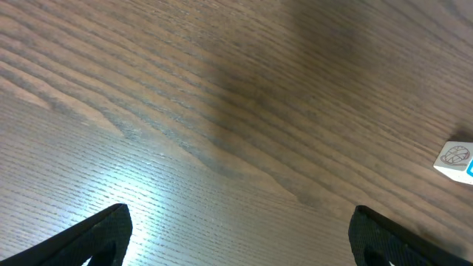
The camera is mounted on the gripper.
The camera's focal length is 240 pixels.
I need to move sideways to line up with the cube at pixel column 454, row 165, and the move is 196 mm to the right.
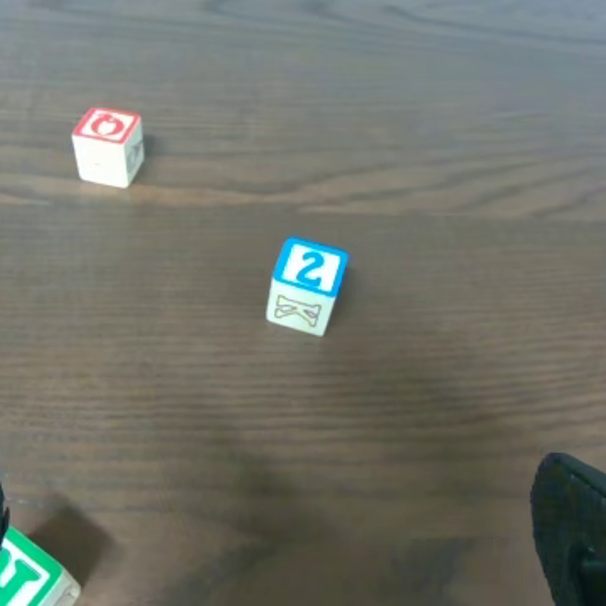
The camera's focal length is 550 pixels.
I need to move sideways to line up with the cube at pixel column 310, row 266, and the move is 22 mm to the right.
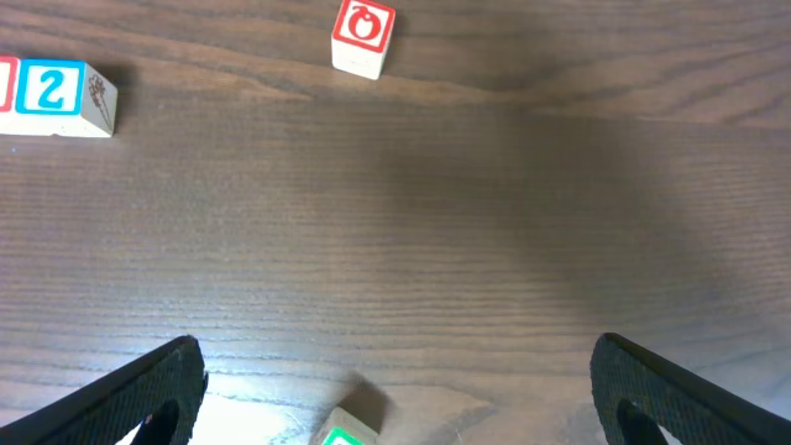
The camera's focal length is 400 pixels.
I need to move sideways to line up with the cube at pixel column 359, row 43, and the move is 19 mm to the left.
